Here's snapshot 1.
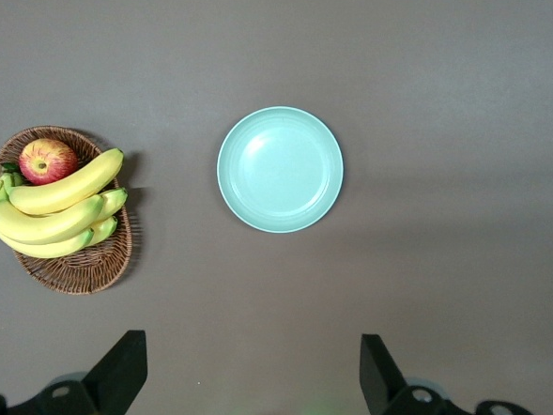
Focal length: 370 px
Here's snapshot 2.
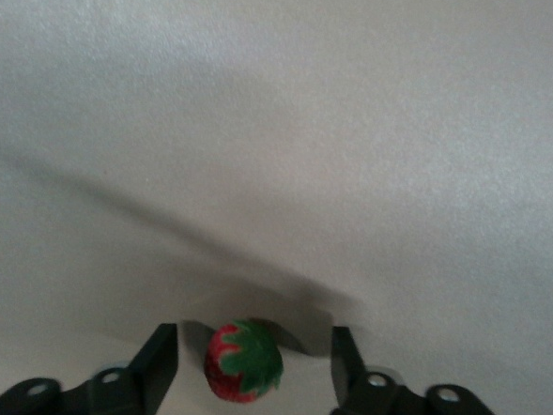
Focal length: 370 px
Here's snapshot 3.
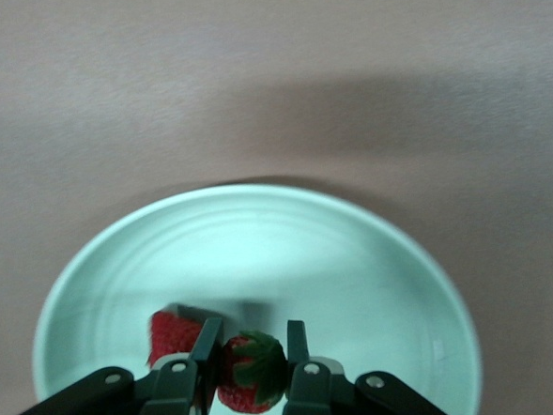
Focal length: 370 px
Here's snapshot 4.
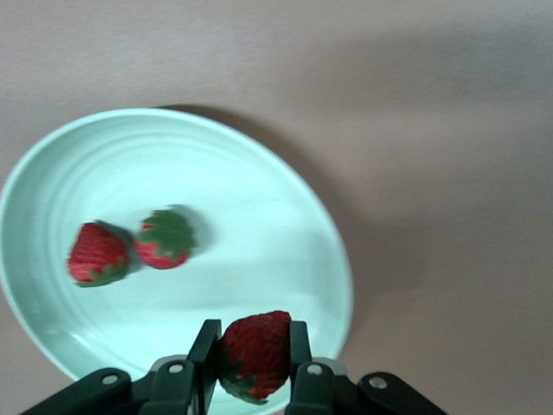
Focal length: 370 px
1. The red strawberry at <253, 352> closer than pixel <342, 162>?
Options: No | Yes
Yes
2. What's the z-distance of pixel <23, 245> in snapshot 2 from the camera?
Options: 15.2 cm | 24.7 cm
15.2 cm
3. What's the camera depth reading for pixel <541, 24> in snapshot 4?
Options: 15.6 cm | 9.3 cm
15.6 cm
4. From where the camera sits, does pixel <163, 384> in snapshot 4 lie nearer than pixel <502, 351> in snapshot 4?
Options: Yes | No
Yes
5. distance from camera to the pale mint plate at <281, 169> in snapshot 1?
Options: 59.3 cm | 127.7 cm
59.3 cm
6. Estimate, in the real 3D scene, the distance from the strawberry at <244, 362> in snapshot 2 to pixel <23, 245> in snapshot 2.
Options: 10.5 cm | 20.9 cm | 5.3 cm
10.5 cm
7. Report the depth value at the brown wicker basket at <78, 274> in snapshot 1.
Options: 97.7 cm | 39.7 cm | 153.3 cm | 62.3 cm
62.3 cm
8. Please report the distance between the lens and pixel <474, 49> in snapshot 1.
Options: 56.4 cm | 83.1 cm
56.4 cm
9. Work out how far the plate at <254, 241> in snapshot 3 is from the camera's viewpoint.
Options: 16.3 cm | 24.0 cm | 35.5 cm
16.3 cm
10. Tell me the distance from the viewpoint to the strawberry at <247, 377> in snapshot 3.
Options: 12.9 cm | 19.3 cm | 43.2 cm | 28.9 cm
12.9 cm
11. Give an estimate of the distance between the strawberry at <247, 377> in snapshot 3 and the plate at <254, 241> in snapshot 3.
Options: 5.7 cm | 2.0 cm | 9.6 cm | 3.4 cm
5.7 cm
